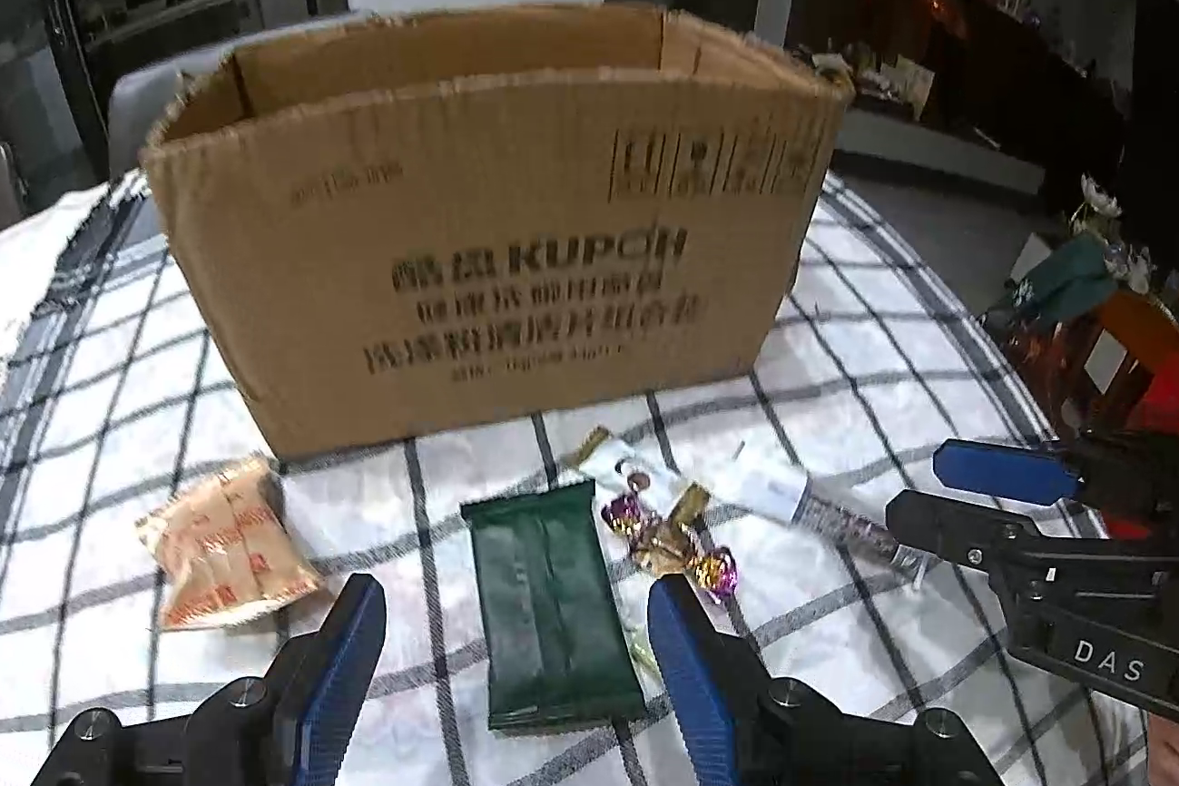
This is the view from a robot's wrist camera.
Input: Would recording the width of the dark green packet located at column 560, row 663 in place of the width of the cardboard box located at column 469, row 217 underestimate or overestimate the true width of the cardboard box located at column 469, row 217?
Output: Underestimate.
Input: To move the view from the dark green packet located at column 560, row 663 over to the orange biscuit packet located at column 232, row 564, should the camera pan left or right?
Output: Left.
Input: Suppose the dark green packet located at column 560, row 663 and the orange biscuit packet located at column 232, row 564 switched positions. On which side of the dark green packet located at column 560, row 663 would the orange biscuit packet located at column 232, row 564 then be, left or right?
Output: Right.
Input: If both sat the same distance from one lamp, which of the cardboard box located at column 469, row 217 or the dark green packet located at column 560, row 663 would cast the larger shadow?
Output: The cardboard box.
